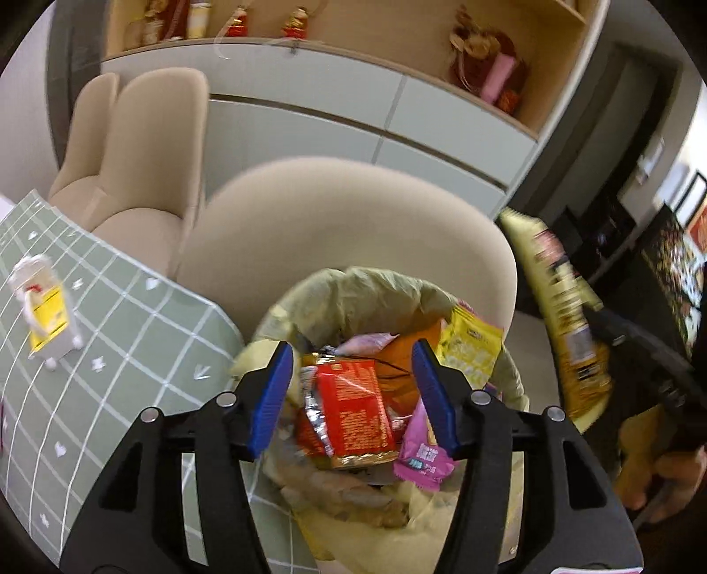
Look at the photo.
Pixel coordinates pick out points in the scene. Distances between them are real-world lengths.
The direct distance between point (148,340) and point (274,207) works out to 16.1 cm.
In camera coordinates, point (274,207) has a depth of 21.0 cm.
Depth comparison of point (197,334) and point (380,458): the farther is point (197,334).
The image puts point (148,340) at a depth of 18.3 cm.
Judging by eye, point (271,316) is 18.8 cm from the camera.
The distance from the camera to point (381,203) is 23.1 cm.
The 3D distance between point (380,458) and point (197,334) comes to 17.3 cm.
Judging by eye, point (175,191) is 63.4 cm from the camera.
